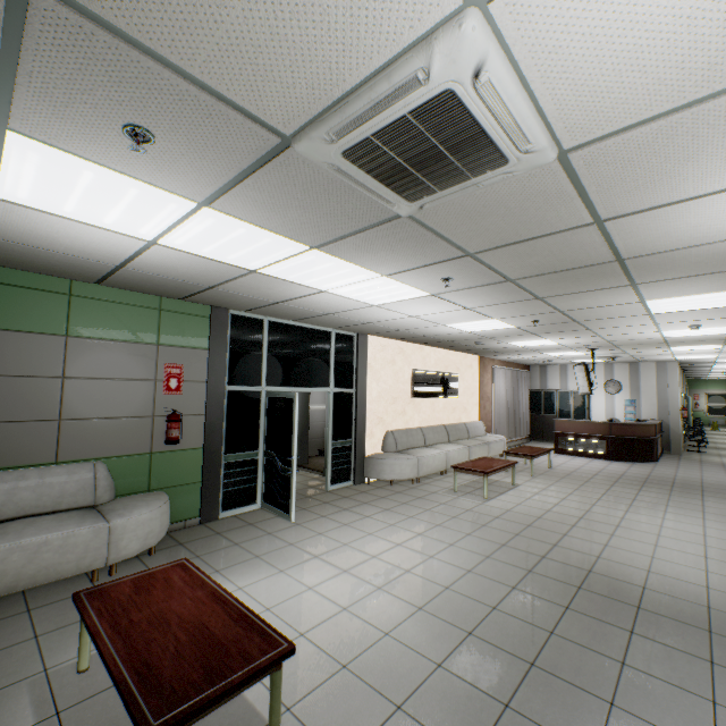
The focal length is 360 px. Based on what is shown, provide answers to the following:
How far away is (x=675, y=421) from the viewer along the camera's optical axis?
12.8m

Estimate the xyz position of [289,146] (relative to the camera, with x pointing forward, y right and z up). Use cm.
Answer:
(190, -38, 113)

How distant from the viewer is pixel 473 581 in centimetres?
392

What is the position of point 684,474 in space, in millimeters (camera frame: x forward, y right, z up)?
(9516, 8430, -2929)

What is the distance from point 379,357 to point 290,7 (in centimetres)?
747

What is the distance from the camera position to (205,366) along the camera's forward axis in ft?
18.3

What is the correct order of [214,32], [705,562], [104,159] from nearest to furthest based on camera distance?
[214,32]
[104,159]
[705,562]

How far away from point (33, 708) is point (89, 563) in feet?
5.20

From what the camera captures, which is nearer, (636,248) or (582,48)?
(582,48)

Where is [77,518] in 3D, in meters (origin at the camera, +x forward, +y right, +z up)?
(3.82, -3.00, -1.64)

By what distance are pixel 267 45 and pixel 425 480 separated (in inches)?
322

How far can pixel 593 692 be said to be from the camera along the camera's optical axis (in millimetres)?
2490

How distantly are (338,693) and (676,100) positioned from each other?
376 cm

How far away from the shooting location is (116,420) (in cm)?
468

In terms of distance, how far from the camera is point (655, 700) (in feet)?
7.99

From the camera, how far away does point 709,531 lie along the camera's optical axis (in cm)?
553

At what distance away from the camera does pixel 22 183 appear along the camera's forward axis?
7.51 ft

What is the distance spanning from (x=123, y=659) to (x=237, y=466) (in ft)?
13.1

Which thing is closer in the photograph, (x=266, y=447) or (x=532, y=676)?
(x=532, y=676)

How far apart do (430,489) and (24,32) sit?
7789 millimetres

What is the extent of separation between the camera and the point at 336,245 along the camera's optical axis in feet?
10.4

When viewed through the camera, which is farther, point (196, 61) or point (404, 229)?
point (404, 229)

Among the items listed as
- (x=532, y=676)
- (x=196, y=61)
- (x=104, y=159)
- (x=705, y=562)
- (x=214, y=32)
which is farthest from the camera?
(x=705, y=562)
